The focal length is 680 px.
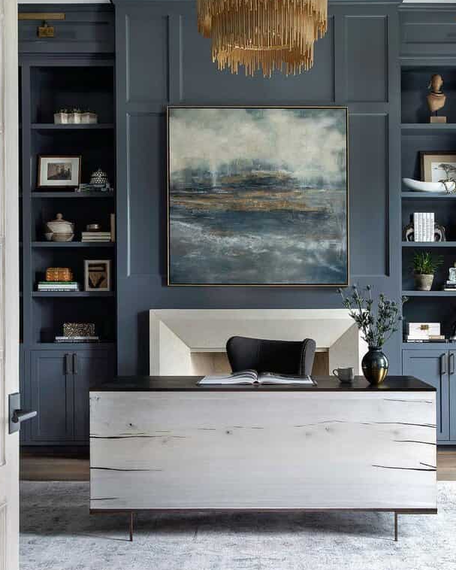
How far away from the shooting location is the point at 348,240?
203 inches

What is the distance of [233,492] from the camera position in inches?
125

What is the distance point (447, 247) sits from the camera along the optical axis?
5.47m

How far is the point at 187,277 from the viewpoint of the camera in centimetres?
520

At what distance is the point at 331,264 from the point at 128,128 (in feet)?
6.15

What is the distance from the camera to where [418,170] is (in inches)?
224

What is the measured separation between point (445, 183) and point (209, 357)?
91.6 inches

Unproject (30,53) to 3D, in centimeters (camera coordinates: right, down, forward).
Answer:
(-153, -179, 541)

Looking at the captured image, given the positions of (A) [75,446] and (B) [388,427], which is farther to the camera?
(A) [75,446]

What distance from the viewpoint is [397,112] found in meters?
5.18

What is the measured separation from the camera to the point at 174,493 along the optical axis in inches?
126

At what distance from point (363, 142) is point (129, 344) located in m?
2.38

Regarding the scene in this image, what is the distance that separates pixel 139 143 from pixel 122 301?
1.23 metres

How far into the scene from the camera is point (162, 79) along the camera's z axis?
5.28 metres

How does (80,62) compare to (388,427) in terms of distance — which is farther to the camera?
(80,62)

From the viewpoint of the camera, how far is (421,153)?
5.66 metres

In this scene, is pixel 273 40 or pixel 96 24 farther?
pixel 96 24

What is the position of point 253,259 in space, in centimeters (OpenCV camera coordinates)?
(20, -20, 521)

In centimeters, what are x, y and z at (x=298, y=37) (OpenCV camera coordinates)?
(34, -117, 326)

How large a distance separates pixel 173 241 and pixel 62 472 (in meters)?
1.87

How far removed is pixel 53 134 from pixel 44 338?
5.58 ft
